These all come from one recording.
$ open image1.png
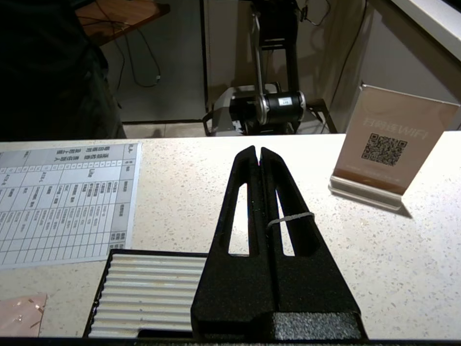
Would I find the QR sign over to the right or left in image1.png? Right.
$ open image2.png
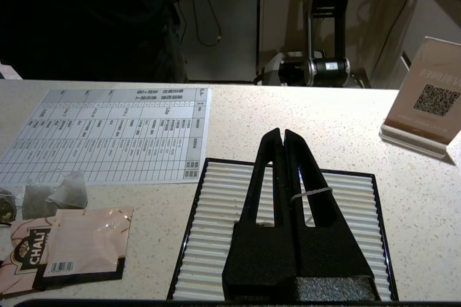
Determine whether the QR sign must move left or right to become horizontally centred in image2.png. Left.
